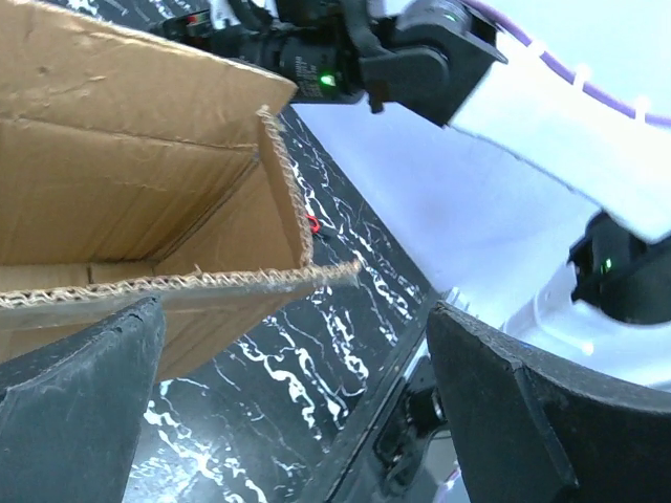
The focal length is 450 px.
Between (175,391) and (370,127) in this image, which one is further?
(370,127)

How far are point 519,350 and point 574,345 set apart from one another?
1.360 ft

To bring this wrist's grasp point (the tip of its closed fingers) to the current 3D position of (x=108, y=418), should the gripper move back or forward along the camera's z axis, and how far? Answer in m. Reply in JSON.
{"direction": "back", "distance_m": 0.046}

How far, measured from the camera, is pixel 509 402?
0.304 ft

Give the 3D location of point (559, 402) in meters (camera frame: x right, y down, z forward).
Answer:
(0.036, 0.025, 0.076)

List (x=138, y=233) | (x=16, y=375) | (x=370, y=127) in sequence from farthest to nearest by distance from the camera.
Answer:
(x=370, y=127) > (x=138, y=233) > (x=16, y=375)

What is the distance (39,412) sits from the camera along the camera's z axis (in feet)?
0.246

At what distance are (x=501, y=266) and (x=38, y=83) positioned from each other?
73.5 centimetres

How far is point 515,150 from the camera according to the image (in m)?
0.335

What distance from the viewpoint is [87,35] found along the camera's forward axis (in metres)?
0.224

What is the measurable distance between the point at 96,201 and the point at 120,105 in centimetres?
9.5

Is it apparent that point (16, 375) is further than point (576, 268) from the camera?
No

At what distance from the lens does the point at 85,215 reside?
0.340 m

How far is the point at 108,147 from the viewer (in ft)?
0.953

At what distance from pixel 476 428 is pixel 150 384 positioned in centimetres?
9.2

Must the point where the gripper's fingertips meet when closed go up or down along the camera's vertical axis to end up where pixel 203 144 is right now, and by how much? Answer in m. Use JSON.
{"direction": "up", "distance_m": 0.098}

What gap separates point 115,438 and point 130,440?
12 millimetres

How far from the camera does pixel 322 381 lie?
58.0 centimetres

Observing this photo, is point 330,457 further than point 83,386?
Yes

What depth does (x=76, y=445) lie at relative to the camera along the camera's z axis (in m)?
0.088

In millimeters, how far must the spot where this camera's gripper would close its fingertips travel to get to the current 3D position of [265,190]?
211

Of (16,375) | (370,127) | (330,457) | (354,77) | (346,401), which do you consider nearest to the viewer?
(16,375)

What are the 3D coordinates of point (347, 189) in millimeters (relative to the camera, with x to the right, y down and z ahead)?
(20, -110, 804)

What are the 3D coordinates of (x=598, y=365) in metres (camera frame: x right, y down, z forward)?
(0.444, 0.193, 0.796)

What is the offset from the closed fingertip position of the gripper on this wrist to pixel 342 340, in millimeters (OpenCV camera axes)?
(22, 105, 487)

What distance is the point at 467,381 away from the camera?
4.56 inches

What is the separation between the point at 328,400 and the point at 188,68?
0.435 meters
